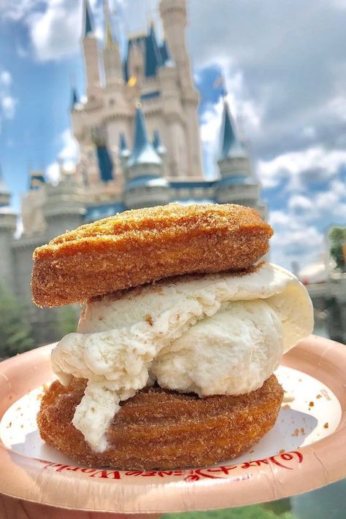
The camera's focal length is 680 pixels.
**Question:** How about the churro ice cream sandwich, does it exceed 7 cm across?
**Answer:** yes

**Question:** Please tell me how long the vanilla ice cream scoop is. A rough figure will do.
**Answer:** 11 cm

**Question:** How long do you think the fried dough @ (163, 427) is? A rough figure will do.
**Answer:** 10 cm

**Question:** Camera-to-vanilla ice cream scoop range? A rough figure will do.
**Answer:** 29 cm

